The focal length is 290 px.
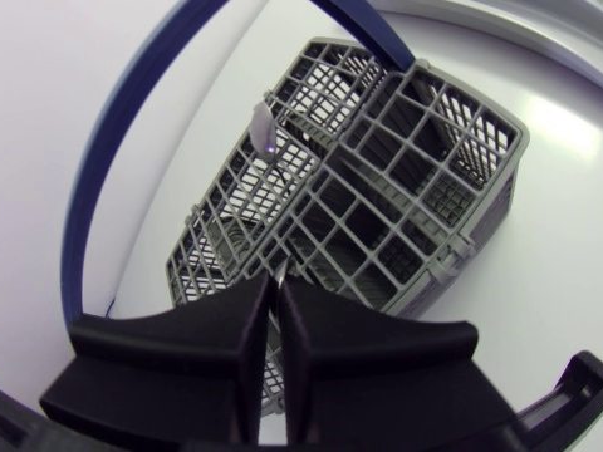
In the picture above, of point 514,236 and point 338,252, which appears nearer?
point 338,252

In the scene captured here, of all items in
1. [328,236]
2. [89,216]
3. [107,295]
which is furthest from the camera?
[107,295]

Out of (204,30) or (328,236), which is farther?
(204,30)

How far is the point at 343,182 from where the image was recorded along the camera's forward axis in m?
0.124

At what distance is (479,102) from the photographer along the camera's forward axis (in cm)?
8.9

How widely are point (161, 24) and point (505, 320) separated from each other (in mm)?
246

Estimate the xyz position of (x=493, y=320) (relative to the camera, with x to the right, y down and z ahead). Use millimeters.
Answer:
(140, 70, 165)

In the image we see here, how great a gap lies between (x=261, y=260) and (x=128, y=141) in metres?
0.499

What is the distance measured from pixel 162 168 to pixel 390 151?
565 millimetres

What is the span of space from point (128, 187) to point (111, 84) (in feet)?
0.760

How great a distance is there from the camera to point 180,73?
46.0 centimetres

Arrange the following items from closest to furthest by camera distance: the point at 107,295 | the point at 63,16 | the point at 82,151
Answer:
the point at 63,16 < the point at 82,151 < the point at 107,295

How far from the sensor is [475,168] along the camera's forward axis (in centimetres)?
17.3

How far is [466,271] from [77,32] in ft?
2.057

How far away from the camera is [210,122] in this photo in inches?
18.41

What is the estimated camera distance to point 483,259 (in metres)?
0.179

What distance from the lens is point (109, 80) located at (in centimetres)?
38.3

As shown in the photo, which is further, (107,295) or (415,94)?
(107,295)

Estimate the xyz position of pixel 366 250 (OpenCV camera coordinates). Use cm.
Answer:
(2.6, 1.0, 11.4)

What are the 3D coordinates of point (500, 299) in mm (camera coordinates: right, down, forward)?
(145, 55, 165)

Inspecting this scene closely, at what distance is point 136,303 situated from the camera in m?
0.543

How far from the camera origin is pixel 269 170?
15.8 centimetres

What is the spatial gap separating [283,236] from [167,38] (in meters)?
0.103
